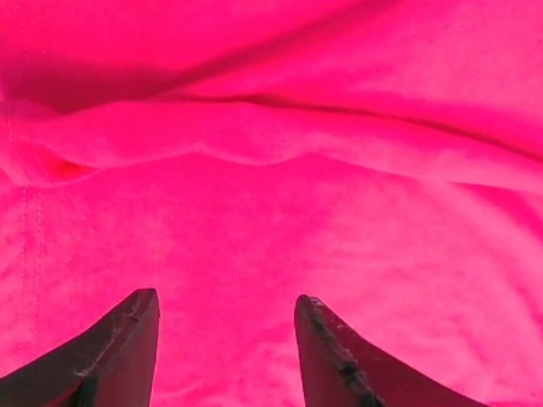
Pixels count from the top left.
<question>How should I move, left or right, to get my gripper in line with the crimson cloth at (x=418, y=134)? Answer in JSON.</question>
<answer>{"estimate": "right"}</answer>
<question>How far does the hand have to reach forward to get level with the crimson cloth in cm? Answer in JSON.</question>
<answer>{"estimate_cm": 12.3}</answer>
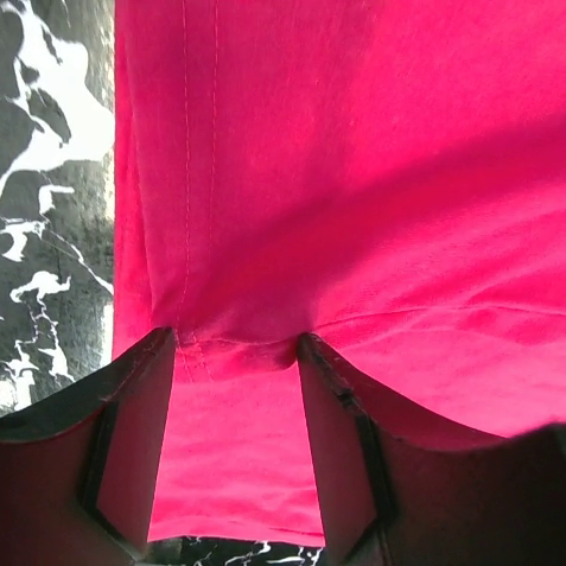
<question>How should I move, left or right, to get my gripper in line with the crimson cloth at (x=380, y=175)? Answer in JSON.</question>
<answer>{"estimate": "right"}</answer>
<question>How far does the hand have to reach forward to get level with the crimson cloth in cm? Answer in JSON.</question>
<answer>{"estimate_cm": 2.5}</answer>
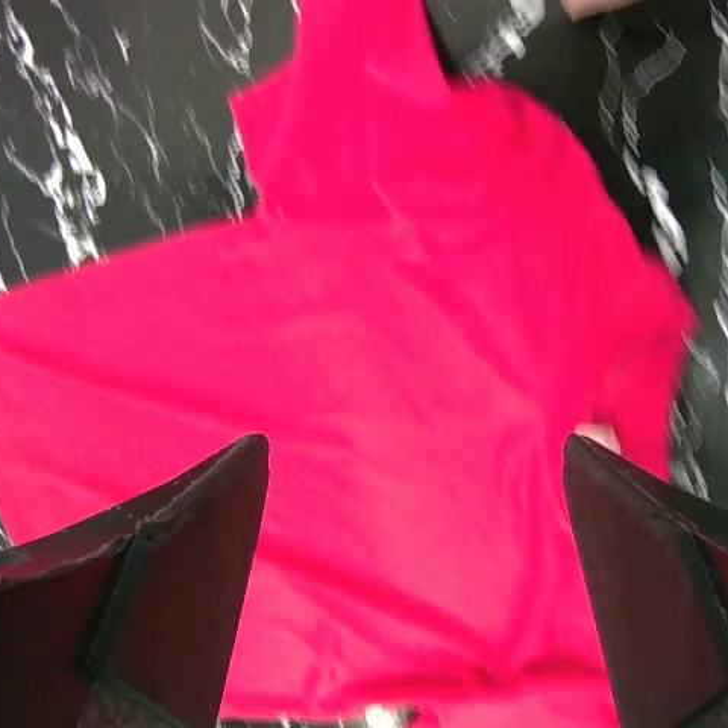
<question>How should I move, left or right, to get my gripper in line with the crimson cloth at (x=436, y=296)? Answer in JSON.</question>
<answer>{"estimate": "right"}</answer>
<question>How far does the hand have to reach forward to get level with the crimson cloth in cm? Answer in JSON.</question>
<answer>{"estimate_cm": 19.4}</answer>
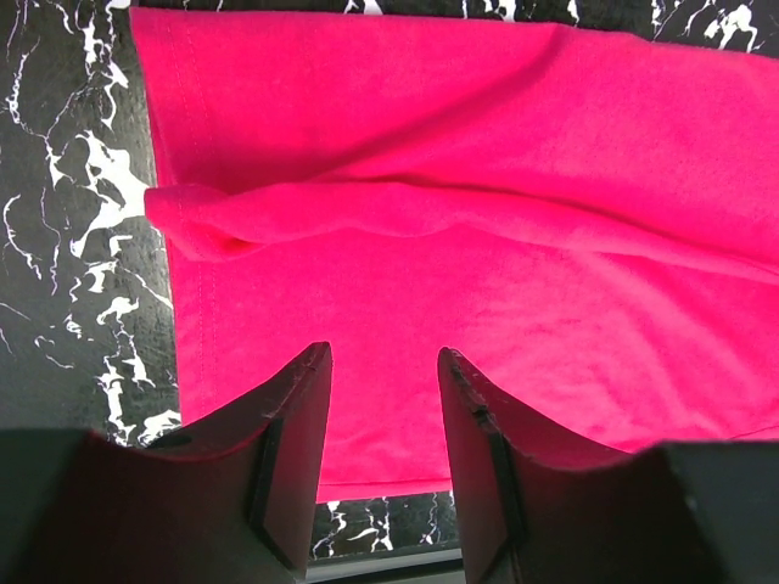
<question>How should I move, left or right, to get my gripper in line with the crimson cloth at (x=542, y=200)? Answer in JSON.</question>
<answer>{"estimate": "right"}</answer>
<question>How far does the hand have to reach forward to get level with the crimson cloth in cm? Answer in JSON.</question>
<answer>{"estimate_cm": 11.5}</answer>
